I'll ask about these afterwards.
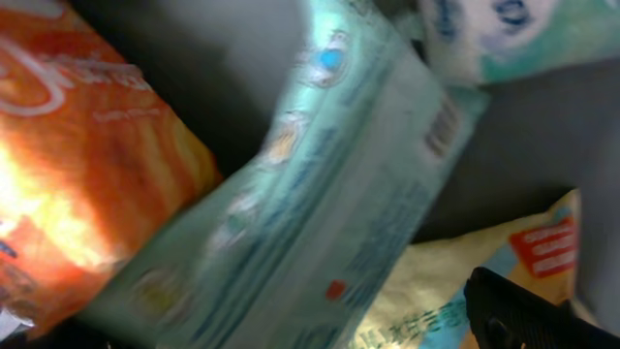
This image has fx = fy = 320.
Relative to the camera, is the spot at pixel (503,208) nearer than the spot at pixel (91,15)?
no
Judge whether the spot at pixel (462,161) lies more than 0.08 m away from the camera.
yes
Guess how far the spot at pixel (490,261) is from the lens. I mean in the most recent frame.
0.111 m
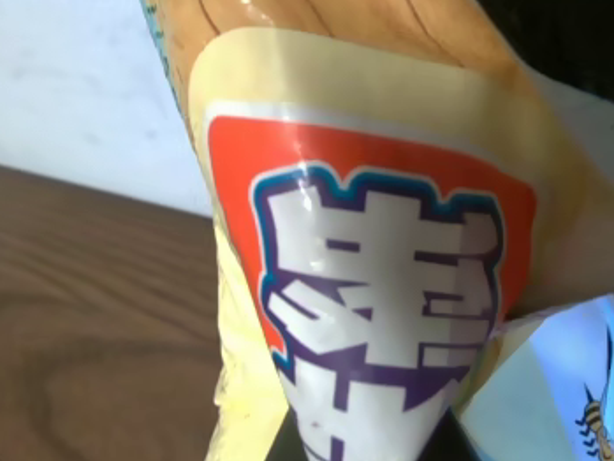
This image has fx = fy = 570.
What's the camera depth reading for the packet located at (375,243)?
0.060 m
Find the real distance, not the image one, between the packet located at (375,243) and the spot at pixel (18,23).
0.237 m
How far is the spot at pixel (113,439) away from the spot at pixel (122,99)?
0.146 m
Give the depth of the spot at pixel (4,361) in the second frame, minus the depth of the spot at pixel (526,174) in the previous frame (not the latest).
0.155 m
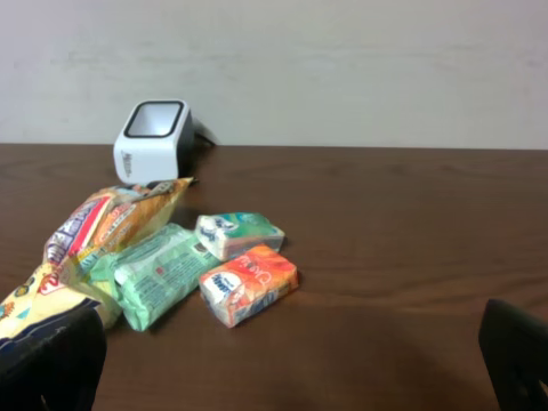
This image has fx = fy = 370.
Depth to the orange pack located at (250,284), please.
0.299 m
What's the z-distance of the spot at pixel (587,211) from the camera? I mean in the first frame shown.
0.138 m
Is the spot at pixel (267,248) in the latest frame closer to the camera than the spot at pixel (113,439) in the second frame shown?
no
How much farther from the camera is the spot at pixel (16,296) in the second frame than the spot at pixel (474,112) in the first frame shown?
0.190 m
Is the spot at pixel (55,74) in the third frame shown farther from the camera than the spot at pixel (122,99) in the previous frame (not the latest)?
yes
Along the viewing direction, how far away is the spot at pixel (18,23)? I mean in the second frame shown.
0.241 m
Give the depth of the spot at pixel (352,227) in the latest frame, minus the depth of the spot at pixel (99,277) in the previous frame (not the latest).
0.105 m
